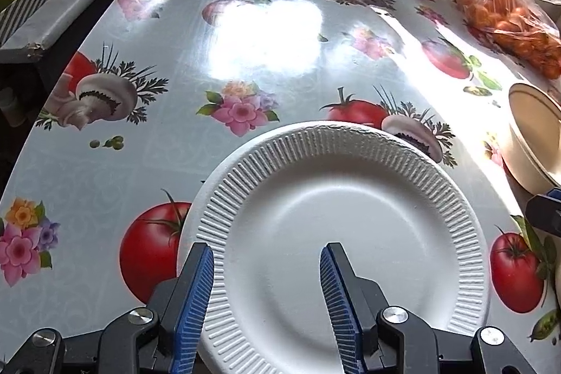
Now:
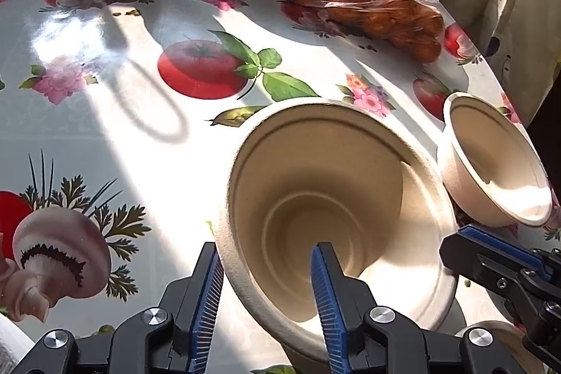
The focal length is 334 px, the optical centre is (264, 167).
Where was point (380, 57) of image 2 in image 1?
[527, 72]
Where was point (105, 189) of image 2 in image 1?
[427, 111]
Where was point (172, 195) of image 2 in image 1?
[459, 122]
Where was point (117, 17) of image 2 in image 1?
[380, 15]
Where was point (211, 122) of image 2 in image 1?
[463, 90]
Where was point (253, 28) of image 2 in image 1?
[459, 41]
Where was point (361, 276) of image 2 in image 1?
hidden
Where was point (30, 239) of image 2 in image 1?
[394, 129]
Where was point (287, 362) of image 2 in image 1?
[523, 215]
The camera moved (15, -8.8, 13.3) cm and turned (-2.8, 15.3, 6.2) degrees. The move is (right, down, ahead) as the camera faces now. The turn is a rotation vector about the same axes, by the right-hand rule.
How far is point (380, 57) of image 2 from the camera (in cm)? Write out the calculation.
Match in image 1: (527, 72)
Lens distortion: too large to triangulate
Depth by eye ≈ 33.4 cm
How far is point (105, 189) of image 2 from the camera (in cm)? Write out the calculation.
Match in image 1: (427, 111)
Lens distortion: too large to triangulate
Depth by eye ≈ 16.7 cm
